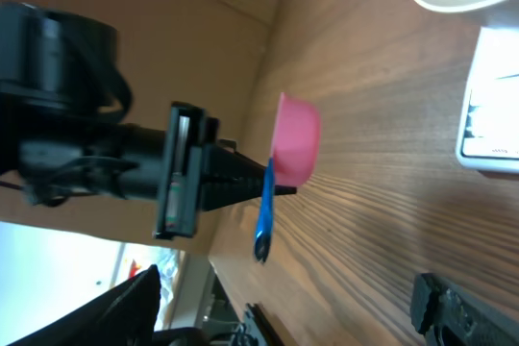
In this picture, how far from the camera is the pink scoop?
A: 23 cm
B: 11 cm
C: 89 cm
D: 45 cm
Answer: A
